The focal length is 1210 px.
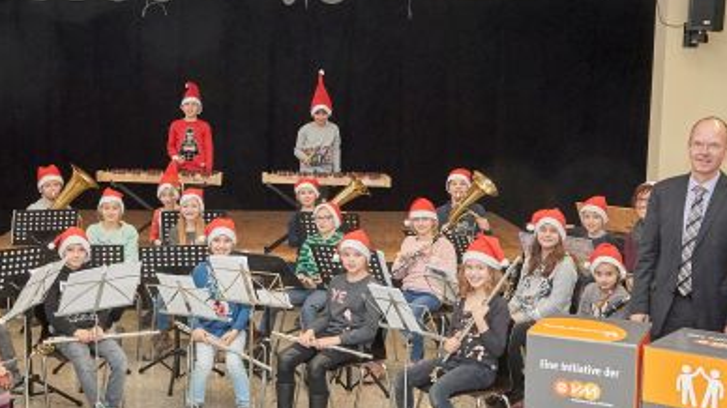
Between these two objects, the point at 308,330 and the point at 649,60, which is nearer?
the point at 308,330

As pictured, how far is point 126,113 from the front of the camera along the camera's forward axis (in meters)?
15.6

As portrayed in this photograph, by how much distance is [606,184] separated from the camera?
1506cm

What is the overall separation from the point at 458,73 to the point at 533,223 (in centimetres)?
833

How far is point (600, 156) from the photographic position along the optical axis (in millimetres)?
15082

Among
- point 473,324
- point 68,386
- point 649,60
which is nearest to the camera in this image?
point 473,324

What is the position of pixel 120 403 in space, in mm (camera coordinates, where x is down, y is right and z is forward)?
(1192, -1447, 7109)

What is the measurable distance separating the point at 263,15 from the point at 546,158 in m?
4.02

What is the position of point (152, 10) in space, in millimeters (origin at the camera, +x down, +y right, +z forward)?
(-2490, -2705, 15533)

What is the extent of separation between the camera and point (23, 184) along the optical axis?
15.0m

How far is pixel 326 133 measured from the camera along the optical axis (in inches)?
480

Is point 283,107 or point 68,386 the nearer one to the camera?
point 68,386

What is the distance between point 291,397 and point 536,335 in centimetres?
202

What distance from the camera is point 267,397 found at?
808 centimetres

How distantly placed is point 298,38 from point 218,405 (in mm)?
8626

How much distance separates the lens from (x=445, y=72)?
1582 centimetres

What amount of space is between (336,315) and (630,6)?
28.8 feet

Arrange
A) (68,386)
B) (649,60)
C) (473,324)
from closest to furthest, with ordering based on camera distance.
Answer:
(473,324)
(68,386)
(649,60)

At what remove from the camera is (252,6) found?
15.7 meters

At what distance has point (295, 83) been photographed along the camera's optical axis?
625 inches

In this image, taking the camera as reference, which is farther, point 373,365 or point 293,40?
point 293,40

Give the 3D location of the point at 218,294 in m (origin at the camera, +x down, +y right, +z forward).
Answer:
(0.54, -0.86, 7.11)

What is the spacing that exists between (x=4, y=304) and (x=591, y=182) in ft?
29.7
